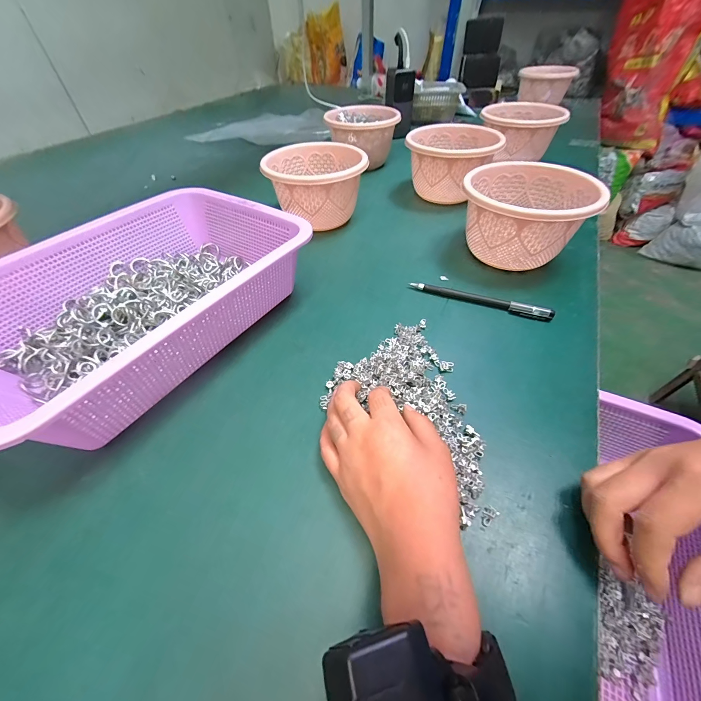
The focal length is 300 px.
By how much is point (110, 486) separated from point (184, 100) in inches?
78.55

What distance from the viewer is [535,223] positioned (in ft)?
1.031

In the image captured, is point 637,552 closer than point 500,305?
Yes

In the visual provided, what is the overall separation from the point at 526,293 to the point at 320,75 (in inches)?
88.94

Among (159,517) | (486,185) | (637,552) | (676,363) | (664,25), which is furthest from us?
(664,25)

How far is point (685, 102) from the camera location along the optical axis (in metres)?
1.679

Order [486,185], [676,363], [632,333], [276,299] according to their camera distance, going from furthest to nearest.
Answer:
1. [632,333]
2. [676,363]
3. [486,185]
4. [276,299]

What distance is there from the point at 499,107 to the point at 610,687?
829 millimetres

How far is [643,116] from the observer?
1603mm

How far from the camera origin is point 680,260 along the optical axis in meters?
1.609

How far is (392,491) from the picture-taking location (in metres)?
0.170

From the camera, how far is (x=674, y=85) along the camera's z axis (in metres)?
1.596

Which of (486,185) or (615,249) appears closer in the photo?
(486,185)

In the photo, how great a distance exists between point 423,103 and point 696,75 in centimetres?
203.4

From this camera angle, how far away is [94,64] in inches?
49.61

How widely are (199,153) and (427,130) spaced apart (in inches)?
21.61

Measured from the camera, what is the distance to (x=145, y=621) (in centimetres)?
17.3

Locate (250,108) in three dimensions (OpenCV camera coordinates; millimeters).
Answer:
(-329, -798, 1005)

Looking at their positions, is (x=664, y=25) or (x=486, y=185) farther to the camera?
(x=664, y=25)

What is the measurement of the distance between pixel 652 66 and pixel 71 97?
2.768m

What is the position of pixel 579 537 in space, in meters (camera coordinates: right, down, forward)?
(0.148, 0.121, 0.197)

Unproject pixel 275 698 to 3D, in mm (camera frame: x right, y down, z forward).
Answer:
(-38, 177, 154)

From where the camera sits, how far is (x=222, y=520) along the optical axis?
208mm
